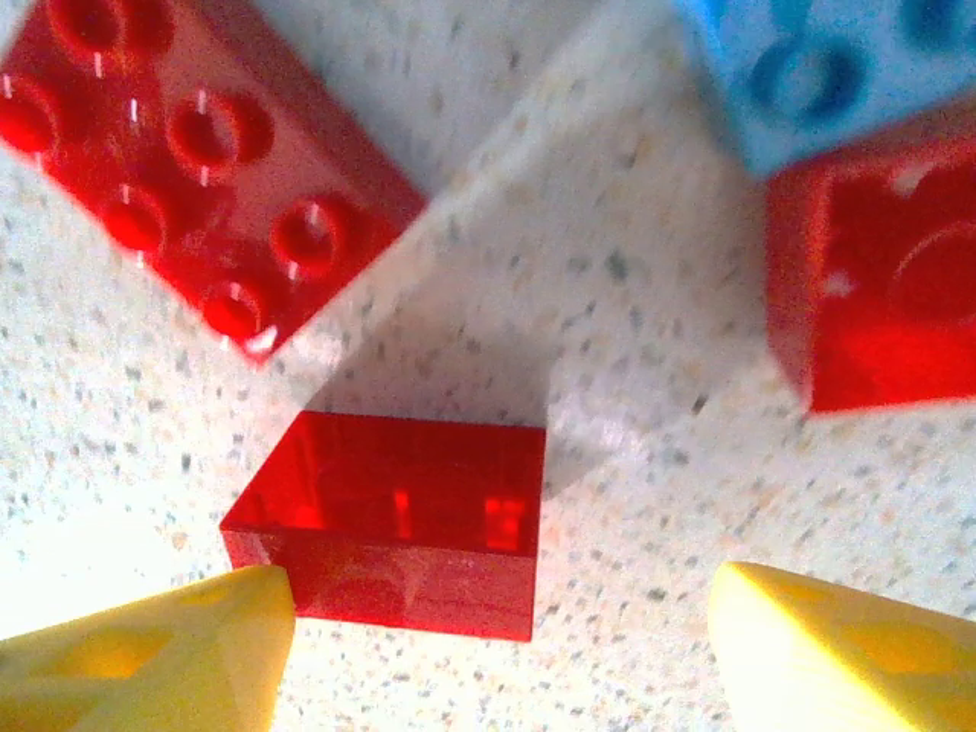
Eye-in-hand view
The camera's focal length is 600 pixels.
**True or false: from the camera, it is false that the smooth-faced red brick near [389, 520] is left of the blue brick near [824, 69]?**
false

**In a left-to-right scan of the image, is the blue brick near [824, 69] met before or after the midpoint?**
after

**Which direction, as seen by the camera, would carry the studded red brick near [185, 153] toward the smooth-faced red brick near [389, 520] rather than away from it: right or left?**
right

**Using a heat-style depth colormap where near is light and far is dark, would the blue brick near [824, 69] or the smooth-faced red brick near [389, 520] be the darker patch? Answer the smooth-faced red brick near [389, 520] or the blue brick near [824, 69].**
the smooth-faced red brick

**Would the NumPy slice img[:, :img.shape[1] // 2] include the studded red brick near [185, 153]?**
yes

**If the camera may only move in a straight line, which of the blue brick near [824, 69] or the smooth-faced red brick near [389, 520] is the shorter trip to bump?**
the blue brick

